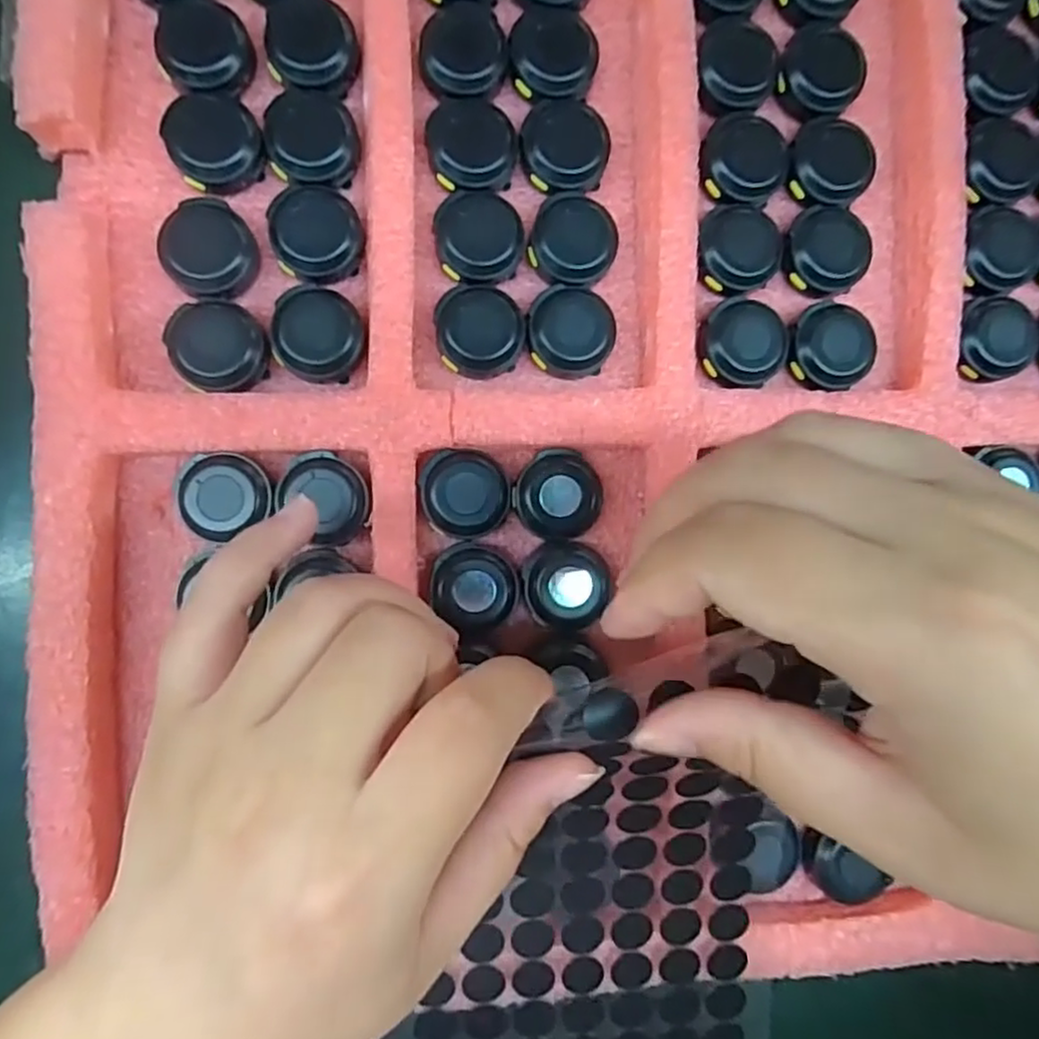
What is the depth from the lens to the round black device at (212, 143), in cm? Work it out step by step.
Opposite edges: (163, 142), (263, 143)
Actual size parallel to the image plane ≈ 3.3 cm
Apparent size = √((263 − 163)² + (143 − 142)²) = 100 px
Focal length ≈ 690 px
Distance = focal length × actual size / apparent size = 690 × 3.3 / 100 = 22.8 cm
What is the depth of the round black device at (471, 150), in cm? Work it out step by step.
Opposite edges: (425, 144), (517, 144)
Actual size parallel to the image plane ≈ 3.1 cm
Apparent size = 517 − 425 = 92 px
Distance = focal length × actual size / apparent size = 690 × 3.1 / 92 = 23.2 cm
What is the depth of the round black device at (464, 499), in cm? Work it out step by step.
Opposite edges: (418, 493), (510, 493)
Actual size parallel to the image plane ≈ 3.1 cm
Apparent size = 510 − 418 = 92 px
Distance = focal length × actual size / apparent size = 690 × 3.1 / 92 = 23.2 cm
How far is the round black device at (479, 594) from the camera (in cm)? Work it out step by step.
Opposite edges: (471, 542), (471, 634)
Actual size parallel to the image plane ≈ 3.1 cm
Apparent size = 634 − 542 = 92 px
Distance = focal length × actual size / apparent size = 690 × 3.1 / 92 = 23.2 cm
